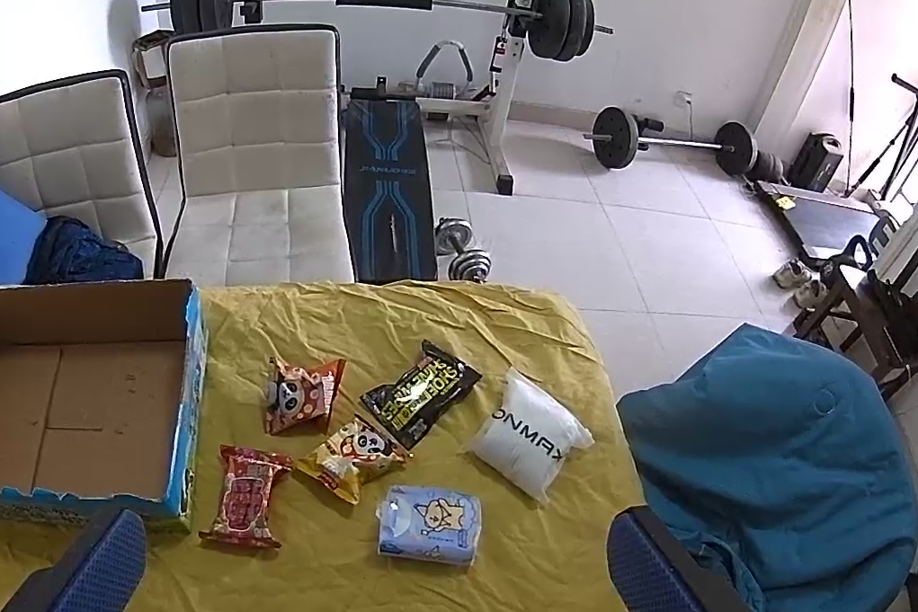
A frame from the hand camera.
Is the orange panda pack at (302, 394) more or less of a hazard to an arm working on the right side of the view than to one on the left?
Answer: Less
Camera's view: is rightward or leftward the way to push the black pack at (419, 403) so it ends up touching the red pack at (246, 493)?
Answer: Leftward
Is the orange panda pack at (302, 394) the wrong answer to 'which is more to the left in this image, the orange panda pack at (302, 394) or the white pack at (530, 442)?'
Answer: No
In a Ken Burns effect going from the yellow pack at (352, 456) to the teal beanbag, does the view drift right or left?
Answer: Right
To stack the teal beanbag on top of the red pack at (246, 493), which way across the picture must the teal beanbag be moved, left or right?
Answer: Left
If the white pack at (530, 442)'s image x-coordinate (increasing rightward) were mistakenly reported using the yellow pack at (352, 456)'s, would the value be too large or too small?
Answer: Too small
